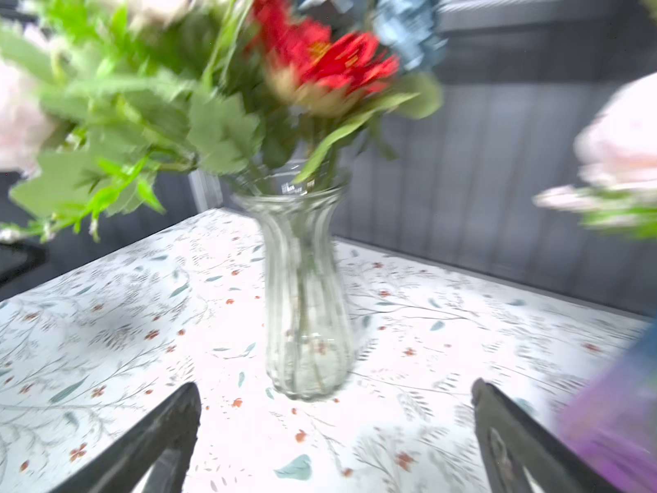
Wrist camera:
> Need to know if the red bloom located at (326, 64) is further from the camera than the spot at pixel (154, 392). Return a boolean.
false
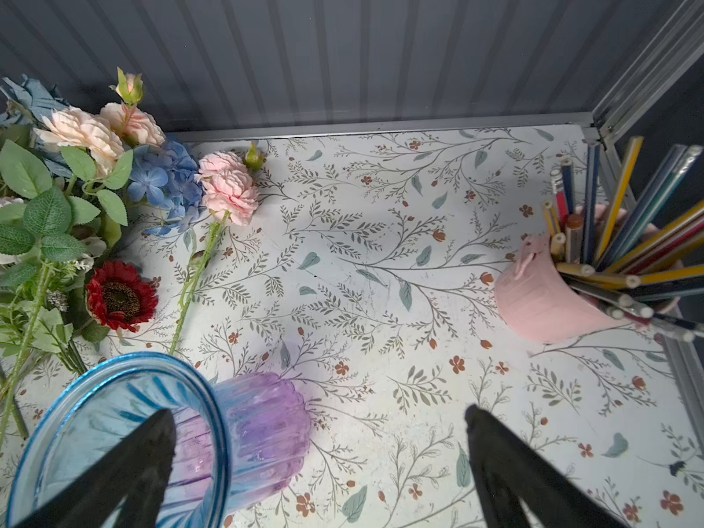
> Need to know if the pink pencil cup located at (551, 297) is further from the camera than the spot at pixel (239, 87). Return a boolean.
false
